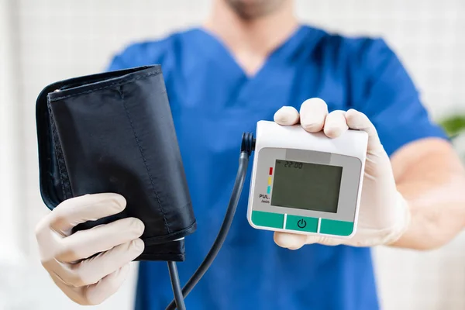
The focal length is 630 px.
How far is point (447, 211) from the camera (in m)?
0.798
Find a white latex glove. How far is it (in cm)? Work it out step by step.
Location: (375, 187)
Edges: (316, 98), (383, 244)
Apparent span = √((383 − 316)² + (244 − 98)²) = 161 px
Physical span ≈ 17.0 cm
Depth = focal length × physical span / apparent span = 630 × 17.0 / 161 = 66.5 cm
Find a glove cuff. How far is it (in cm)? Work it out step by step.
Location: (399, 223)
Edges: (391, 243), (404, 198)
Apparent span = √((404 − 391)² + (243 − 198)²) = 47 px
Physical span ≈ 5.4 cm
Depth = focal length × physical span / apparent span = 630 × 5.4 / 47 = 72.4 cm
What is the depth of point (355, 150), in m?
0.592
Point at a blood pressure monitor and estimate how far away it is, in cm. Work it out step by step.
Location: (306, 181)
Edges: (252, 175), (360, 186)
Apparent span = √((360 − 252)² + (186 − 175)²) = 109 px
Physical span ≈ 10.3 cm
Depth = focal length × physical span / apparent span = 630 × 10.3 / 109 = 59.5 cm
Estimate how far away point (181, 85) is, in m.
0.938
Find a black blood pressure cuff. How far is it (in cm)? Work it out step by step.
Location: (118, 152)
Edges: (65, 80), (184, 253)
Apparent span = √((184 − 65)² + (253 − 80)²) = 210 px
Physical span ≈ 18.3 cm
Depth = focal length × physical span / apparent span = 630 × 18.3 / 210 = 54.9 cm
